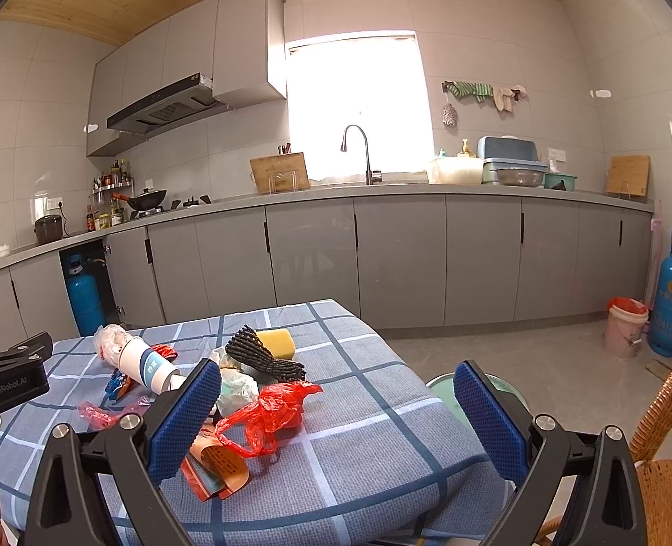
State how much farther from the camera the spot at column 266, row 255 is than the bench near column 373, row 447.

1.16 m

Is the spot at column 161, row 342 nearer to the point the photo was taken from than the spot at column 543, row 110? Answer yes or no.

Yes

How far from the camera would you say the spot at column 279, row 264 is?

1.43 m

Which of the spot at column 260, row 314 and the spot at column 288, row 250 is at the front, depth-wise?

The spot at column 260, row 314

